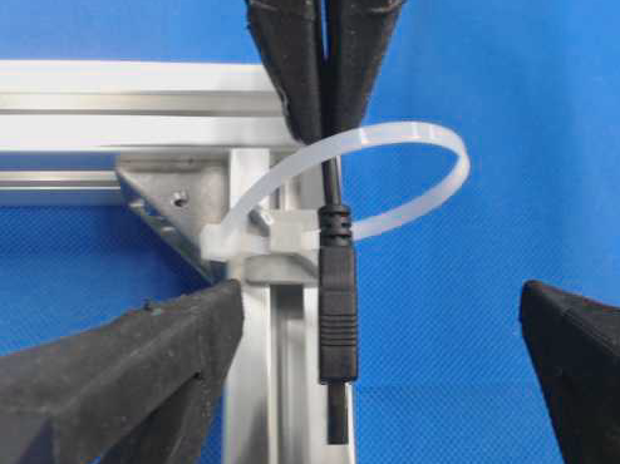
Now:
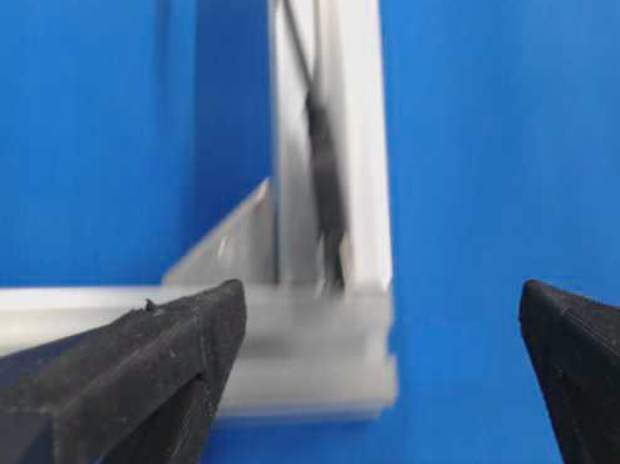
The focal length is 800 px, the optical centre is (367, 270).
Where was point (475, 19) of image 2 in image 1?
out of view
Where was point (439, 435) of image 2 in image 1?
out of view
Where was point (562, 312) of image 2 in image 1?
on the gripper
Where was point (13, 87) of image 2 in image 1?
out of view
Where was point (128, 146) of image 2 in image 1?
out of view
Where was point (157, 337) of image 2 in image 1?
on the gripper
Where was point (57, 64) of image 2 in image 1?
out of view
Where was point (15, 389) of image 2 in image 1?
on the gripper
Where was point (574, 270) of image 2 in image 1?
out of view
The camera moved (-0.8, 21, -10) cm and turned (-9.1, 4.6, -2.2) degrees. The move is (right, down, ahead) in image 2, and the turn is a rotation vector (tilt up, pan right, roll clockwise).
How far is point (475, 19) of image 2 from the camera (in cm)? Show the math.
Match in image 1: out of view, so can't triangulate
Estimated depth ≈ 27.2 cm
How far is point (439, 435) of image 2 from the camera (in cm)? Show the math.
Match in image 1: out of view, so can't triangulate
Estimated depth ≈ 22.8 cm
